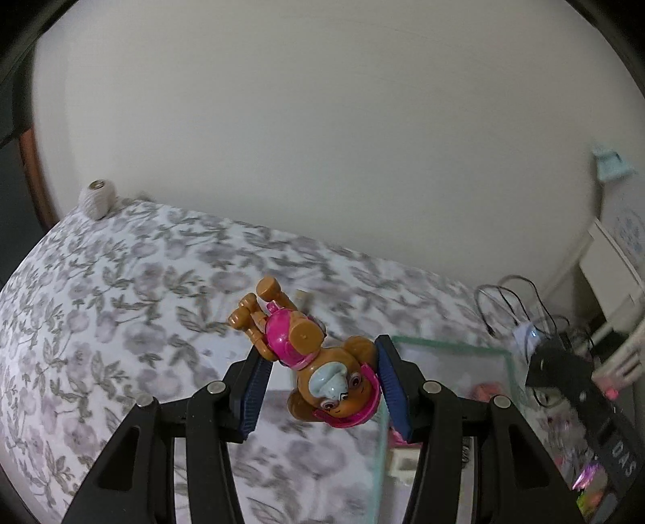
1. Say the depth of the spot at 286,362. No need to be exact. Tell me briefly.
Depth: 0.09 metres.
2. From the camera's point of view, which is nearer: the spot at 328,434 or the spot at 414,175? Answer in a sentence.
The spot at 328,434 is closer.
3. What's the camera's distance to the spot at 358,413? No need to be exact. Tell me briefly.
0.09 metres from the camera.
